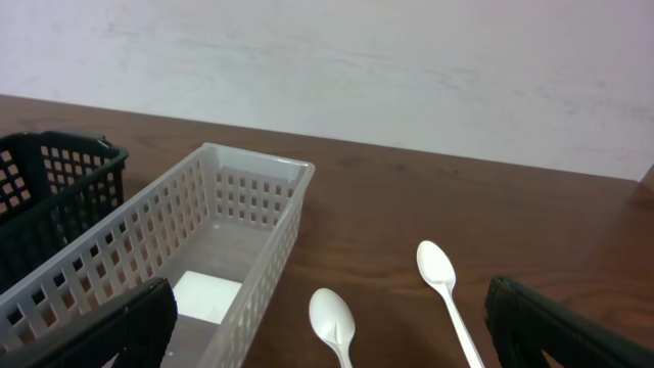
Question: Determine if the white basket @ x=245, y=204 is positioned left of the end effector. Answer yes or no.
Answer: yes

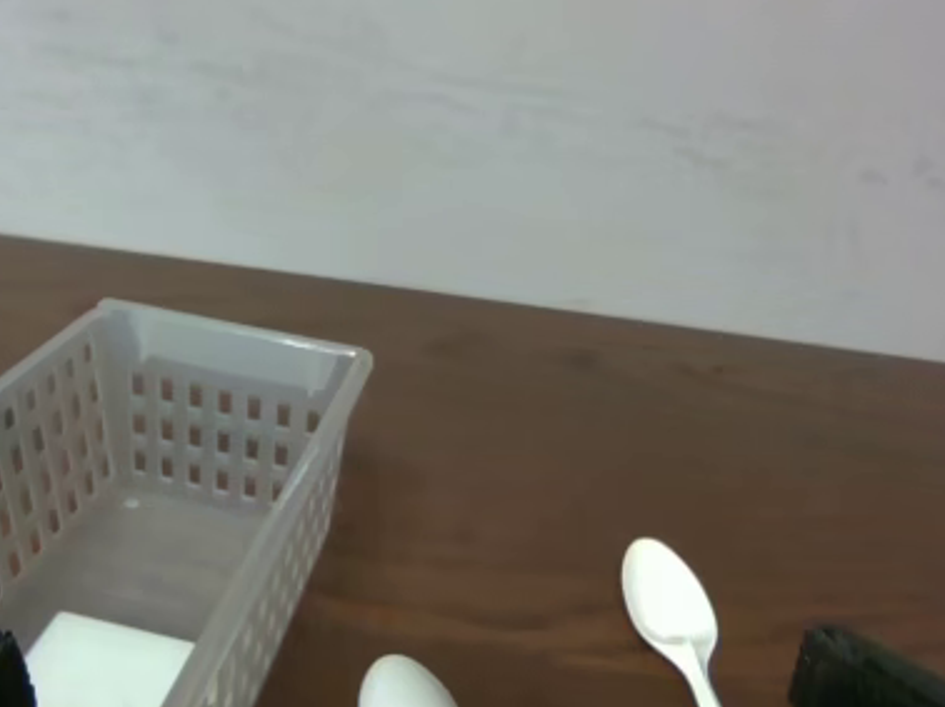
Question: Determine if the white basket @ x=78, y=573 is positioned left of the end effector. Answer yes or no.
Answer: yes

